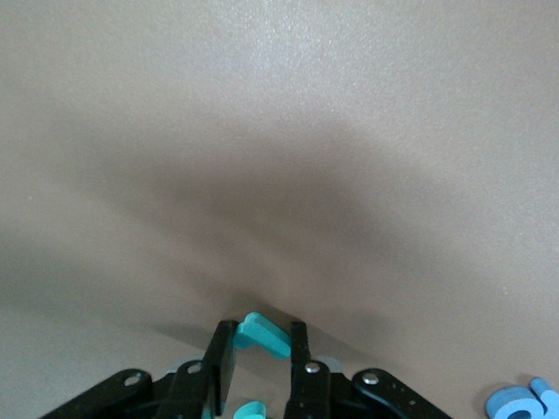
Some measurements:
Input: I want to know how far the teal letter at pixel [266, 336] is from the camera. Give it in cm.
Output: approximately 14.8 cm
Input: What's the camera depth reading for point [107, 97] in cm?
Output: approximately 12.7 cm
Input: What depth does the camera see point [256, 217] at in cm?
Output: approximately 14.0 cm
